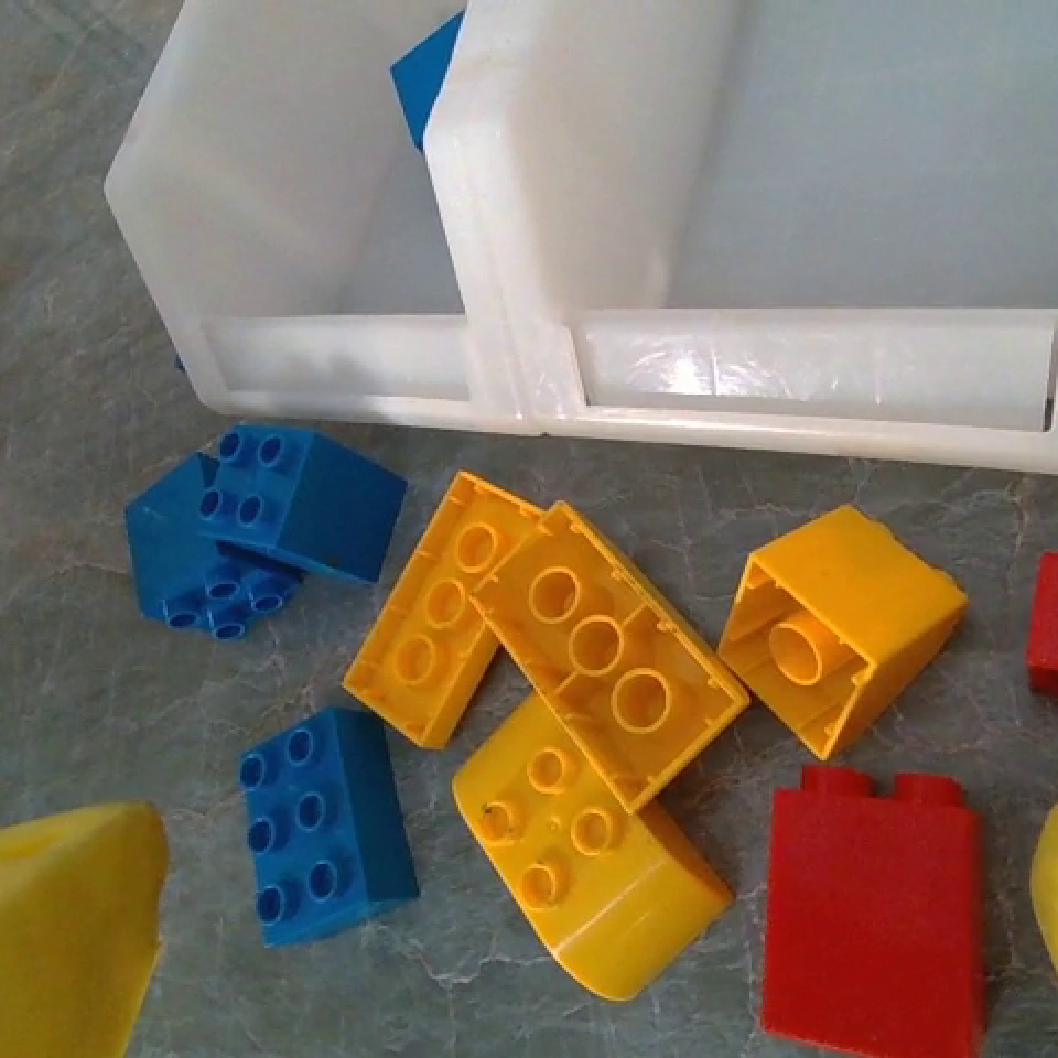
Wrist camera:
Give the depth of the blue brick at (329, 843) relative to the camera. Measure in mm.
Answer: 201
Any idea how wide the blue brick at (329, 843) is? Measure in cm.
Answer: 3.6
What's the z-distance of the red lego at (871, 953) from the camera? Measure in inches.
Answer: 5.3
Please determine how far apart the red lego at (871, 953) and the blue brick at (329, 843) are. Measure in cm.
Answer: 12.5
